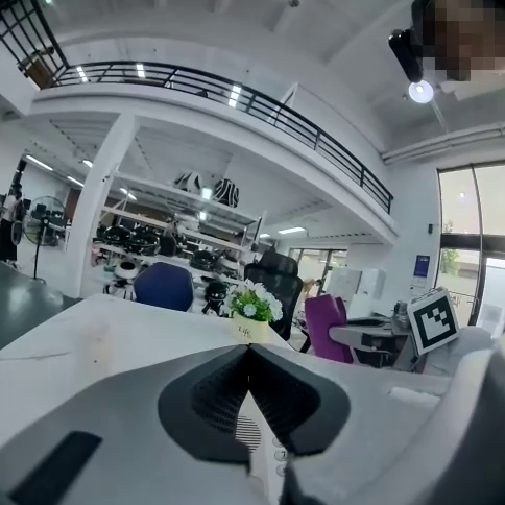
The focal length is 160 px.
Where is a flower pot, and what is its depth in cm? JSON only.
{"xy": [248, 330], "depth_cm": 46.5}
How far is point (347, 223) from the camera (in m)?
3.352
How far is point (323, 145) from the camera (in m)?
2.305
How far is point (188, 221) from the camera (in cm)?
173.5
